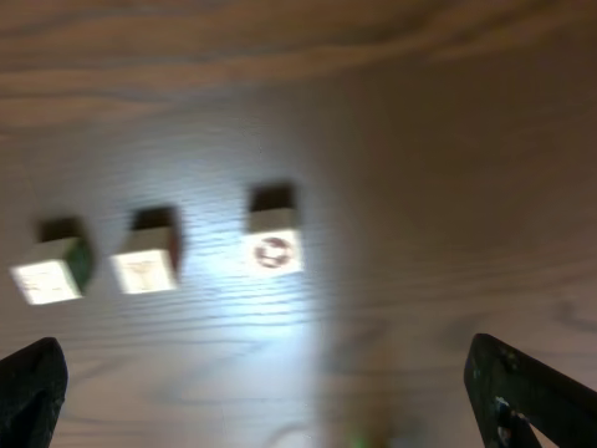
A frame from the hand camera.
(1) What's the spacing between the jaw tips and the white-faced block near (274, 248)? (in inches) Round it.
Solution: 6
(2) What's the spacing between the jaw tips and the pale block near (52, 271)? (in inches) Round it.
Solution: 8
